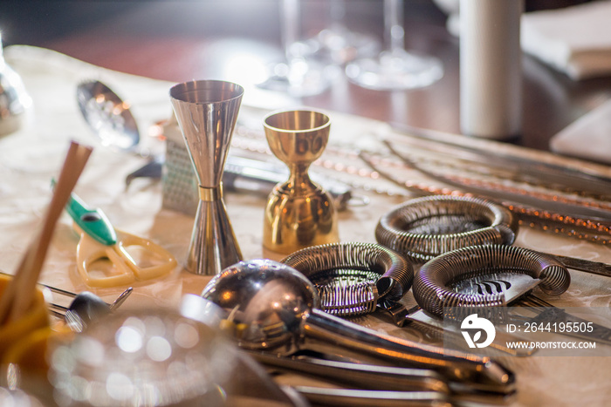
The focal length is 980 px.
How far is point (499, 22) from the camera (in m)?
0.802
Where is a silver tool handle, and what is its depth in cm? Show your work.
Location: (405, 351)
Edges: (302, 325), (513, 381)
Size in the image = sqrt((513 - 302)^2 + (381 - 325)^2) = 218 px
Physical size: about 10.6 cm
Depth = focal length * physical size / size in the image = 980 * 10.6 / 218 = 47.7 cm
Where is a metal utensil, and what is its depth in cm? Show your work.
Location: (301, 325)
Edges: (207, 286), (511, 388)
Size in the image = sqrt((511 - 207)^2 + (388 - 286)^2) = 321 px
Physical size: about 16.2 cm
Depth = focal length * physical size / size in the image = 980 * 16.2 / 321 = 49.5 cm
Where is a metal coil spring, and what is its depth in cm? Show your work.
Location: (483, 266)
Edges: (415, 285), (561, 264)
Size in the image = sqrt((561 - 415)^2 + (285 - 264)^2) = 148 px
Physical size: about 8.2 cm
Depth = focal length * physical size / size in the image = 980 * 8.2 / 148 = 54.3 cm
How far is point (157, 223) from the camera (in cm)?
70.3
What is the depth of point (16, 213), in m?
0.730
